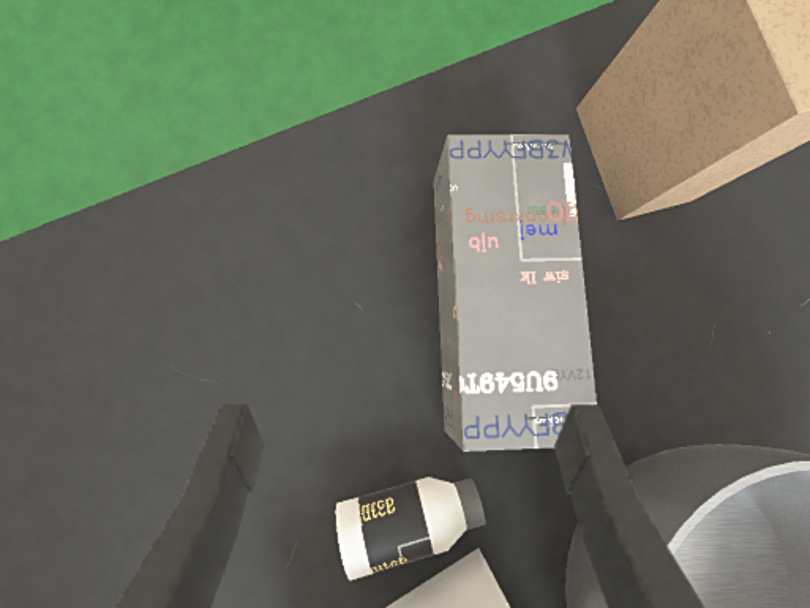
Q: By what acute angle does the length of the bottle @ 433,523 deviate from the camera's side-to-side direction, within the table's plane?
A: 14°
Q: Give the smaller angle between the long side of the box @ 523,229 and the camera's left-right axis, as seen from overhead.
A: 88°
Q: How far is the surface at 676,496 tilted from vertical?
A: 1°
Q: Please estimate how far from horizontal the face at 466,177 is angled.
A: 0°
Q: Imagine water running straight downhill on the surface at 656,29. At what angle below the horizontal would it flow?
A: 90°
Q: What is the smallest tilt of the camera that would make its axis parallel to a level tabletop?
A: 82°
